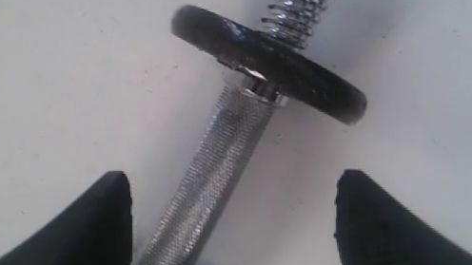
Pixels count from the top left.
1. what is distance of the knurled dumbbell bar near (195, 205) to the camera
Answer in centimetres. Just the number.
19.2
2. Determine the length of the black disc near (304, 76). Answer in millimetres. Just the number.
82
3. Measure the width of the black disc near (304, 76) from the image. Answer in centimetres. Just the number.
1.4
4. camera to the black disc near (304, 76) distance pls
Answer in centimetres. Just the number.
16.1
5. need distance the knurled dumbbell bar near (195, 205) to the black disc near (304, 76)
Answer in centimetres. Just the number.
7.3
